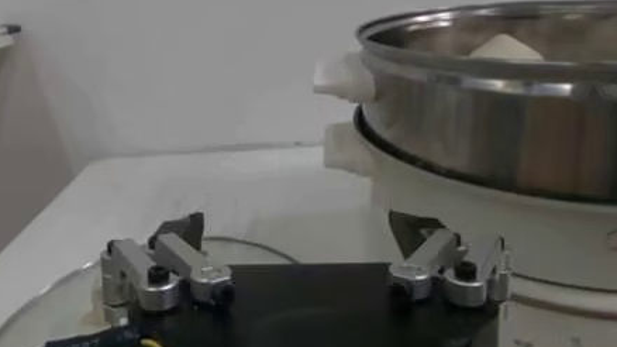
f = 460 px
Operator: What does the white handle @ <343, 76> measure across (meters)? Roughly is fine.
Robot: 0.04
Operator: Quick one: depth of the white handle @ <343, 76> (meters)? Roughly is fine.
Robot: 0.34
